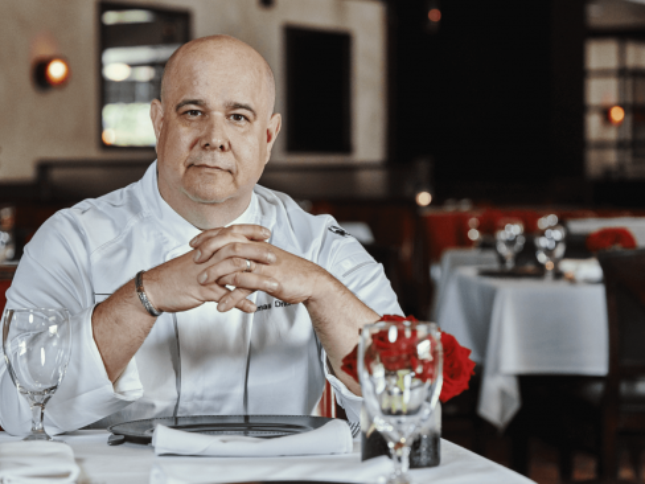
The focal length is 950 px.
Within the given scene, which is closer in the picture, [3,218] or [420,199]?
[3,218]

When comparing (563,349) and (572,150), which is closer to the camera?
(563,349)

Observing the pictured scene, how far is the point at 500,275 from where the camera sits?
3.92 meters

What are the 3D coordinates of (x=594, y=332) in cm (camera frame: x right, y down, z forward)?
(100, 33, 348)

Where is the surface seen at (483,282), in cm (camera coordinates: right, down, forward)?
(64, 16, 379)

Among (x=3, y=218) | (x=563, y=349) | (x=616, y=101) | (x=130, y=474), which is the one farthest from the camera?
(x=616, y=101)

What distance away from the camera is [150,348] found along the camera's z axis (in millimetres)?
1494

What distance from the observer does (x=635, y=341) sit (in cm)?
309

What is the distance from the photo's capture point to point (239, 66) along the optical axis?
5.11ft

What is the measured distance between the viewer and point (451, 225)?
24.0 feet

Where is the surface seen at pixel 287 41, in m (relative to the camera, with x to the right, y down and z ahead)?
(-0.40, -2.28, 10.83)

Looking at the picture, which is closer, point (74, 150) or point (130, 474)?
point (130, 474)

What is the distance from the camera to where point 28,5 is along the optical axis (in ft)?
27.9

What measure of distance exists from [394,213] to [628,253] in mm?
4912

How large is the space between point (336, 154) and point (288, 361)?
32.9ft

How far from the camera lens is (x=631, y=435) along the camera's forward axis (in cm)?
299

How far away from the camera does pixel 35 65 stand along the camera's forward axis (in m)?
8.58

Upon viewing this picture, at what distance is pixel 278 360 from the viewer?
1.54m

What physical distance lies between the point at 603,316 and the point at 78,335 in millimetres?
2578

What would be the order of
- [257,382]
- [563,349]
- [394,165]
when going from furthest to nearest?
[394,165] > [563,349] > [257,382]

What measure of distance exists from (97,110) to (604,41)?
10166mm

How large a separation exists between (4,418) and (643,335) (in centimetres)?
229

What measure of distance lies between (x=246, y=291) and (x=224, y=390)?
213 mm
